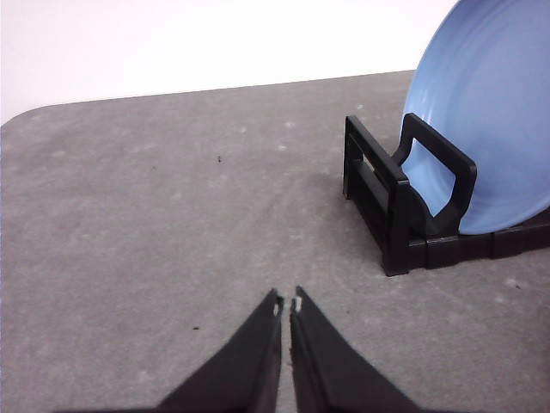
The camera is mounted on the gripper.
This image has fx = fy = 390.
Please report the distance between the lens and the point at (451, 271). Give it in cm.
28.6

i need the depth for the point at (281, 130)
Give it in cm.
52.5

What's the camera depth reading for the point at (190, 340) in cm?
25.0

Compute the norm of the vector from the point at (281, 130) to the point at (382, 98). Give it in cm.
18.3

